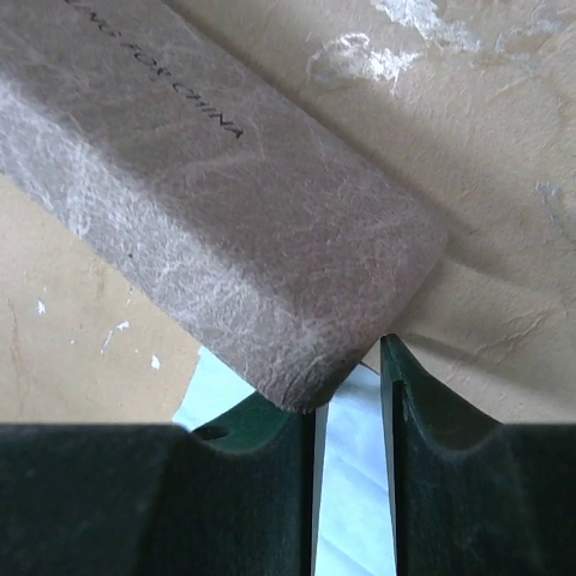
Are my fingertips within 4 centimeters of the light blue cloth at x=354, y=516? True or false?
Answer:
False.
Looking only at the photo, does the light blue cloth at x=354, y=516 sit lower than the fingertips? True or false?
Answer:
True.
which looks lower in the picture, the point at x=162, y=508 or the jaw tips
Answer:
The point at x=162, y=508.
